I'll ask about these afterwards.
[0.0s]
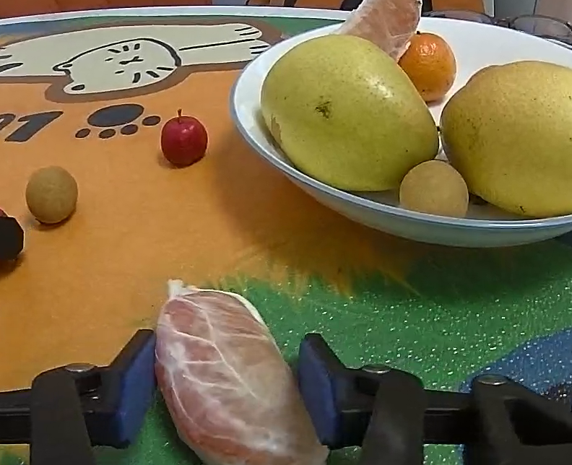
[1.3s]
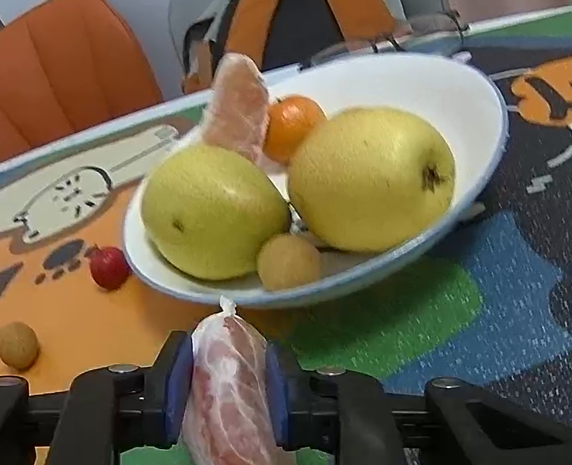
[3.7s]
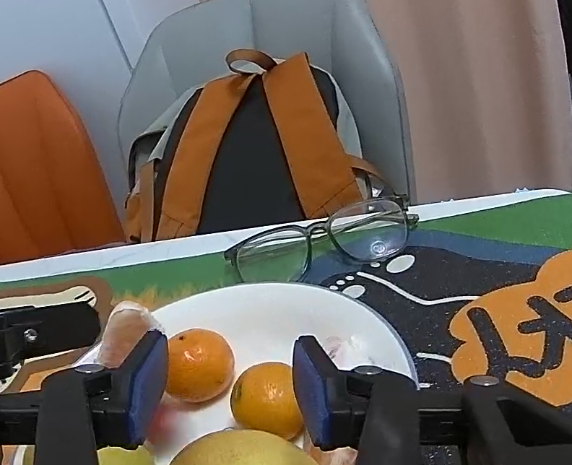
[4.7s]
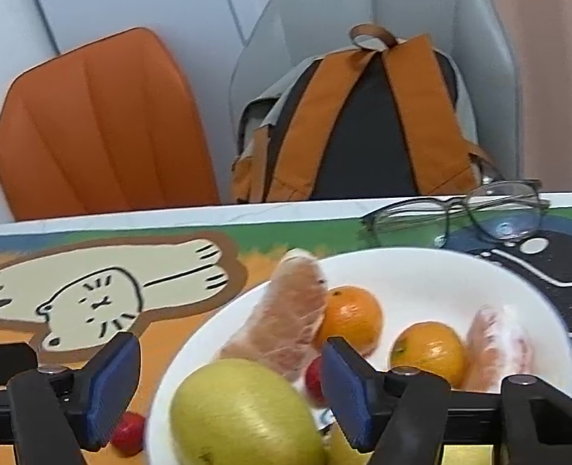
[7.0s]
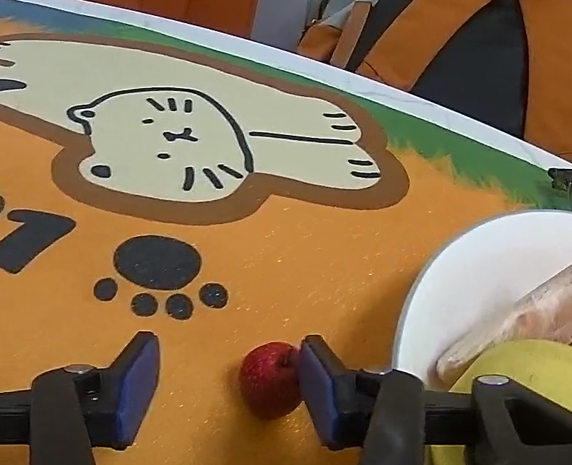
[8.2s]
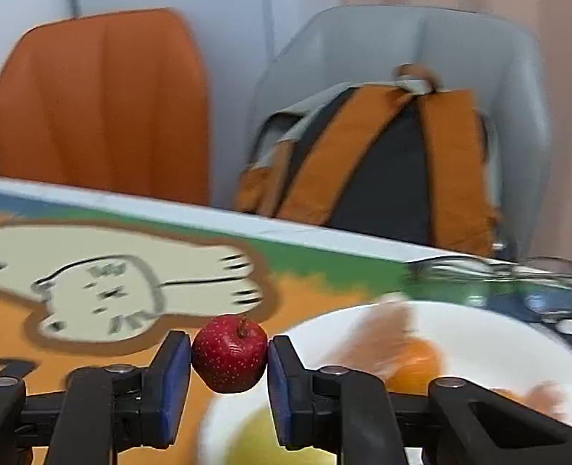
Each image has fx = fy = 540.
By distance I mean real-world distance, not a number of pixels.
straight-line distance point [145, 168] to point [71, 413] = 1040 millimetres
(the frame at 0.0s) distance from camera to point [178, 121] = 266 millimetres
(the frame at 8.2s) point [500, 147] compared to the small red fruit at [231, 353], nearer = The small red fruit at [231, 353]
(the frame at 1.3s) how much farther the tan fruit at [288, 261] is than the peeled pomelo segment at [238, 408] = 101 millimetres
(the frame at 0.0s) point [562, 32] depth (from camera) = 371 millimetres
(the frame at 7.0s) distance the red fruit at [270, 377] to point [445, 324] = 60 millimetres
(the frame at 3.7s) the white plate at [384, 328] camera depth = 249 millimetres
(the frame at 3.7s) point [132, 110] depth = 823 millimetres
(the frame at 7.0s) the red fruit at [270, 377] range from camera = 165 millimetres
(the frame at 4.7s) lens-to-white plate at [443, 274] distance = 292 millimetres
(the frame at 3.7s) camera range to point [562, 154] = 1403 millimetres
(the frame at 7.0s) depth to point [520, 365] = 131 millimetres
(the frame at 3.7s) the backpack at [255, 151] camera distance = 669 millimetres
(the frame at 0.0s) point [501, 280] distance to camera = 195 millimetres
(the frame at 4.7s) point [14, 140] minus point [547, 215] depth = 677 millimetres
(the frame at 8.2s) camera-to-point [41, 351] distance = 335 millimetres
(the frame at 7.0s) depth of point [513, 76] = 530 millimetres
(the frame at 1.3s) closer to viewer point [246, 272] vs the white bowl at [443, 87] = Point [246, 272]
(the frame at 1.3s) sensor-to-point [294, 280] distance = 214 millimetres
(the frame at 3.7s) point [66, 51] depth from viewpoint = 1008 millimetres
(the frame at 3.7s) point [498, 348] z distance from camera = 266 millimetres
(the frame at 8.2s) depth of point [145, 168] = 1071 millimetres
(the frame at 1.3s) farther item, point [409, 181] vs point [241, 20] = Point [241, 20]
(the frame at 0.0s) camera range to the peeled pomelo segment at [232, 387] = 121 millimetres
